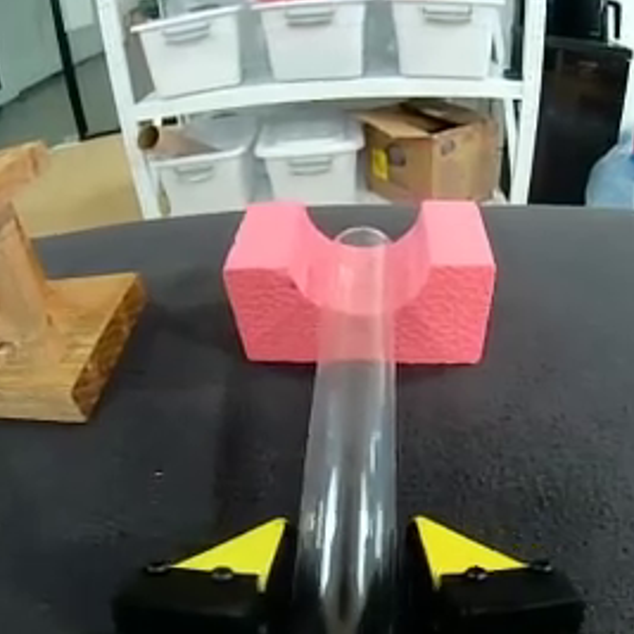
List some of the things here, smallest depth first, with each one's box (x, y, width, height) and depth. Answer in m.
1. pink foam block: [223, 202, 273, 164], 0.143 m
2. white plastic bin: [133, 5, 109, 92], 1.105 m
3. white metal shelf: [135, 74, 387, 49], 1.191 m
4. cardboard box: [356, 102, 145, 100], 1.324 m
5. white plastic bin: [256, 112, 107, 92], 1.329 m
6. white plastic bin: [147, 126, 107, 90], 1.375 m

